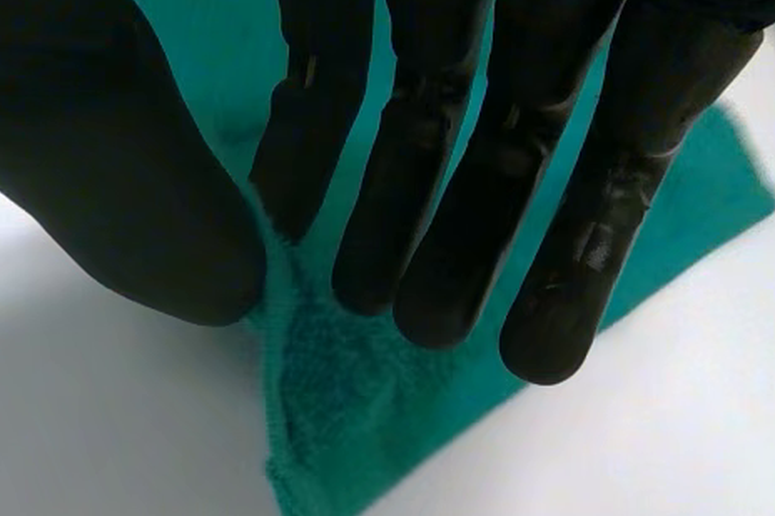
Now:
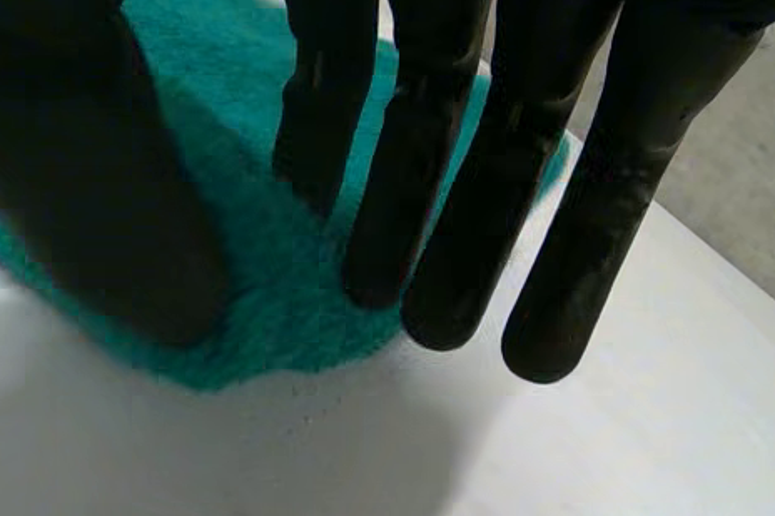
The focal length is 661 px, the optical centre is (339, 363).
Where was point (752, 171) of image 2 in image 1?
out of view
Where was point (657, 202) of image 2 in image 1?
out of view
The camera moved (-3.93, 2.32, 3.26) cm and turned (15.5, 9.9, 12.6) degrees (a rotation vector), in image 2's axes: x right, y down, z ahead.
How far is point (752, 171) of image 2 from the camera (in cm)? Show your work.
Match in image 1: out of view, so can't triangulate
Depth by eye ≈ 56.3 cm
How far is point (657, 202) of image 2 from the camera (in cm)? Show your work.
Match in image 1: out of view, so can't triangulate
Depth by eye ≈ 60.8 cm
